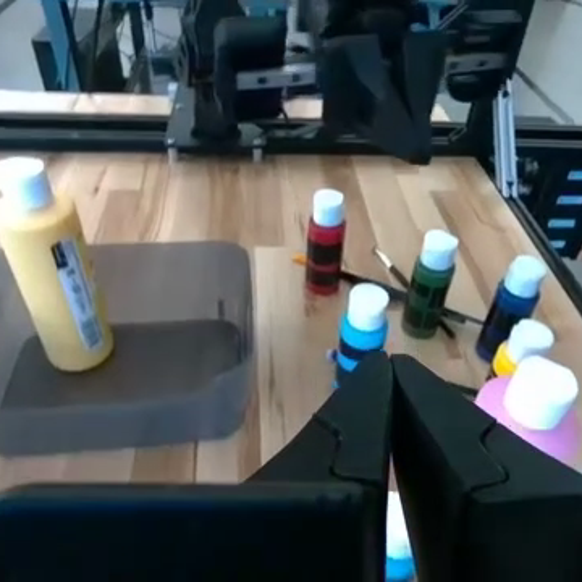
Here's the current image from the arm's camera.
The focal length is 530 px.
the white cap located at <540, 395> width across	1.1 inches
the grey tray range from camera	17.9 inches
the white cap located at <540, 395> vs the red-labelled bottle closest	The white cap
